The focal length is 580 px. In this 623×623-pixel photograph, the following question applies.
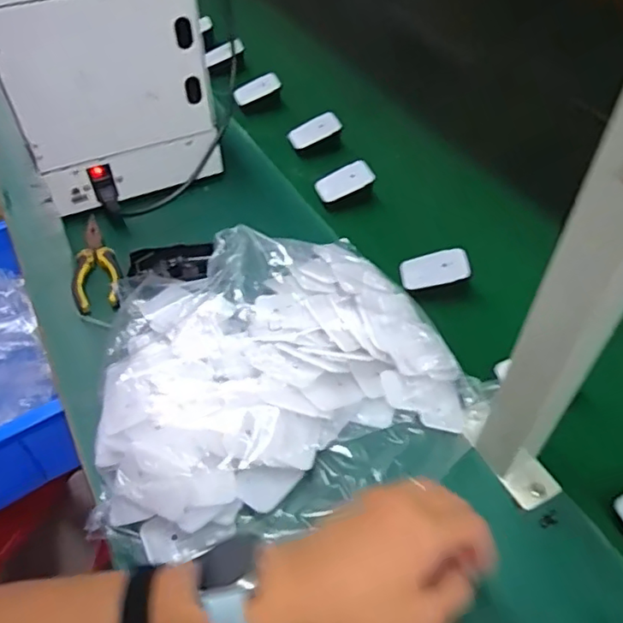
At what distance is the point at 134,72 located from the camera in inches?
24.90

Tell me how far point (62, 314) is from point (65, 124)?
210mm

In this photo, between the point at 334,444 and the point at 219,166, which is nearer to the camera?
the point at 334,444

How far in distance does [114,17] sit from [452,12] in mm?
1329

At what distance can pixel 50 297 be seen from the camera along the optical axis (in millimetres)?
644

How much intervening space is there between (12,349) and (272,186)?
42.0 cm

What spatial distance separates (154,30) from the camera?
60.9 centimetres

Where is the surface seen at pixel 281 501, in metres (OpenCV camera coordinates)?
(-0.025, 0.154, 0.471)

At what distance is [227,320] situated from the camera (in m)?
0.523

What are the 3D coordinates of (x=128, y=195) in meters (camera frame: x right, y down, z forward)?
(-0.230, -0.146, 0.727)

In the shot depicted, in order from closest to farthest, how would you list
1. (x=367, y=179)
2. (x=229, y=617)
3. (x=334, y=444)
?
(x=229, y=617)
(x=334, y=444)
(x=367, y=179)

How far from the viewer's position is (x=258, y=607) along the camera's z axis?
13.08 inches

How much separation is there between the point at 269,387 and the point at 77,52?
40.3cm

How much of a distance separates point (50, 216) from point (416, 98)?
1.350 m

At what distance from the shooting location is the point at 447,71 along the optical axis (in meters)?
1.751

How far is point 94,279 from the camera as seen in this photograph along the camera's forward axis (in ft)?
2.158

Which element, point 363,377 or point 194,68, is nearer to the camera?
point 363,377

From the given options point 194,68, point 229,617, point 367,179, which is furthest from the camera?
point 367,179

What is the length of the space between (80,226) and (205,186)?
0.165m

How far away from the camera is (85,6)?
1.859 ft

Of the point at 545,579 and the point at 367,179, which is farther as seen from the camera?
the point at 367,179

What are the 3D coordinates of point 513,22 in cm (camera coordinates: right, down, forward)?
(57.1, -81.5, 163.1)

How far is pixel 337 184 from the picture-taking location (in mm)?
730
